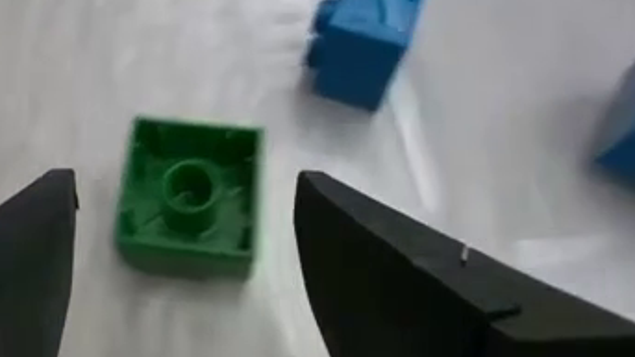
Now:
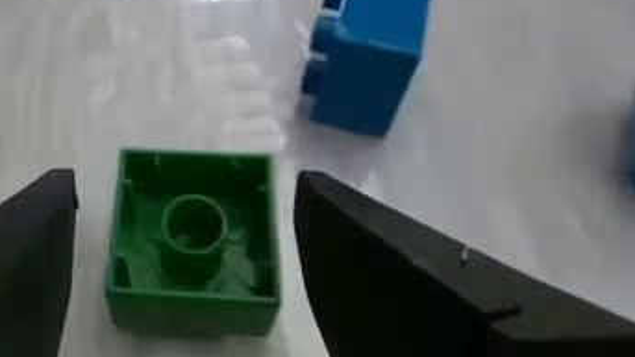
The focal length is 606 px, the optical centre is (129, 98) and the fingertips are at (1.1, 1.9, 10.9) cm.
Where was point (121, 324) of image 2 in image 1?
[127, 262]
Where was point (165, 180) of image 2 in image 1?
[168, 146]
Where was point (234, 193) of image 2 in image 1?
[228, 158]
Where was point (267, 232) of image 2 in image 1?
[252, 196]
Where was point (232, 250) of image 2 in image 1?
[225, 207]
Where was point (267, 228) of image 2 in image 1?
[251, 193]
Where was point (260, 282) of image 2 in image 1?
[243, 237]
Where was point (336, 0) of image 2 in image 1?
out of view
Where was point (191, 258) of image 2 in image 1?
[186, 216]
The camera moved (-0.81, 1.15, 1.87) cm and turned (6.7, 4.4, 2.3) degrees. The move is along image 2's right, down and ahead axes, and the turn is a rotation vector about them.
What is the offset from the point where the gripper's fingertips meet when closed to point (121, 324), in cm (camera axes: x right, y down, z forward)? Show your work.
Same point in image 1: (127, 262)
Lens distortion: small
With the camera's turn undone = (127, 262) rotated by (-6.7, -4.4, -2.3) degrees = (88, 342)
Parallax in x = 88 - 121 = -33 px
Pixels from centre = 88 - 129 = -41 px
Depth = (focal length * move right - pixels from centre * move ahead) / parallax = (606 * (-0.81) - (-41) * 1.87) / (-33) = (-490.86 - (-76.67)) / (-33) = -414.19 / (-33) = 12.6 cm
Right of the camera = (x - centre x) * depth / focal length = (121 - 129) * 12.6 / 606 = -0.2 cm
Down from the camera = (y - centre y) * depth / focal length = (324 - 98) * 12.6 / 606 = 4.7 cm
From the fingertips = (right, down, depth) - fingertips = (-0.2, 4.7, 12.6) - (1.1, 1.9, 10.9) = (-1.3, 2.8, 1.7) cm
If I closed now, would that point be between the fingertips? no
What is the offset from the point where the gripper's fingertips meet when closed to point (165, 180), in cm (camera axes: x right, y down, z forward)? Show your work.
Same point in image 1: (168, 146)
Lens distortion: small
With the camera's turn undone = (168, 146) rotated by (-6.7, -4.4, -2.3) degrees = (125, 217)
Parallax in x = 125 - 165 = -40 px
Pixels from centre = 125 - 129 = -4 px
Depth = (focal length * move right - pixels from centre * move ahead) / parallax = (606 * (-0.81) - (-4) * 1.87) / (-40) = (-490.86 - (-7.48)) / (-40) = -483.38 / (-40) = 12.1 cm
Right of the camera = (x - centre x) * depth / focal length = (165 - 129) * 12.1 / 606 = 0.7 cm
Down from the camera = (y - centre y) * depth / focal length = (180 - 98) * 12.1 / 606 = 1.6 cm
From the fingertips = (right, down, depth) - fingertips = (0.7, 1.6, 12.1) - (1.1, 1.9, 10.9) = (-0.4, -0.3, 1.2) cm
If I closed now, would that point be between the fingertips? maybe
